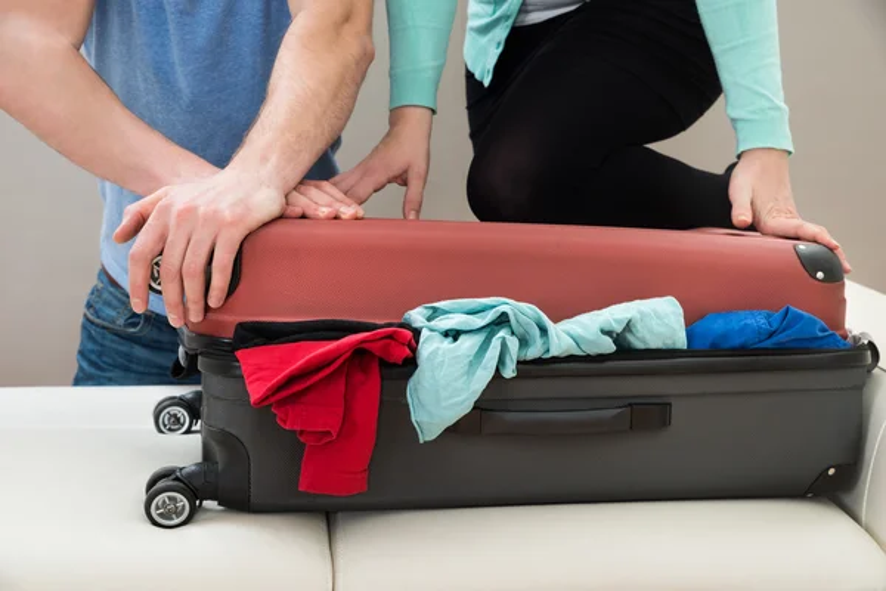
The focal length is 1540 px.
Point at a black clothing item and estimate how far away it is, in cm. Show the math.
Location: (304, 331)
Edge pixels: (234, 336), (420, 331)
Apparent span = √((420 − 234)² + (336 − 331)²) = 186 px
Actual span ≈ 18.8 cm
Depth = focal length × actual span / apparent span = 1540 × 18.8 / 186 = 155.7 cm
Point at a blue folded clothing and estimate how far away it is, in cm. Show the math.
Location: (762, 331)
Edge pixels: (687, 330), (849, 344)
Apparent span = √((849 − 687)² + (344 − 330)²) = 163 px
Actual span ≈ 17.5 cm
Depth = focal length × actual span / apparent span = 1540 × 17.5 / 163 = 165.3 cm
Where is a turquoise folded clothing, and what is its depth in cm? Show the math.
Location: (513, 342)
Edge pixels: (409, 380), (681, 309)
Apparent span = √((681 − 409)² + (380 − 309)²) = 281 px
Actual span ≈ 28.7 cm
Depth = focal length × actual span / apparent span = 1540 × 28.7 / 281 = 157.3 cm
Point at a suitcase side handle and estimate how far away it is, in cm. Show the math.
Location: (567, 421)
Edge pixels: (452, 427), (668, 418)
Apparent span = √((668 − 452)² + (427 − 418)²) = 216 px
Actual span ≈ 22.4 cm
Depth = focal length × actual span / apparent span = 1540 × 22.4 / 216 = 159.7 cm
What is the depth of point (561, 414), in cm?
159.7
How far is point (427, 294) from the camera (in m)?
1.634
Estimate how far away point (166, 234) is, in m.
1.611
